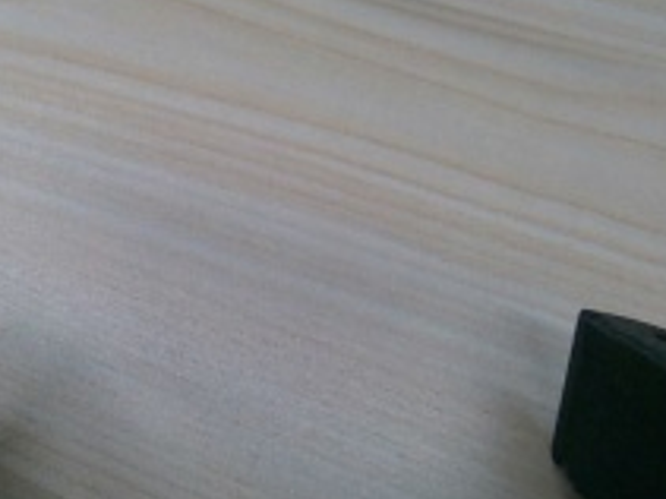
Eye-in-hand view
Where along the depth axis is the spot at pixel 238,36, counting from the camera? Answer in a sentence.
From the viewpoint of this photo, the spot at pixel 238,36 is 6 in away.
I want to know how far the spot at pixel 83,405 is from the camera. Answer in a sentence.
Looking through the camera, the spot at pixel 83,405 is about 4 in away.
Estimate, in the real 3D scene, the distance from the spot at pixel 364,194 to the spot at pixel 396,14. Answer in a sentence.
The straight-line distance between the spot at pixel 364,194 and the spot at pixel 396,14 is 2 in.
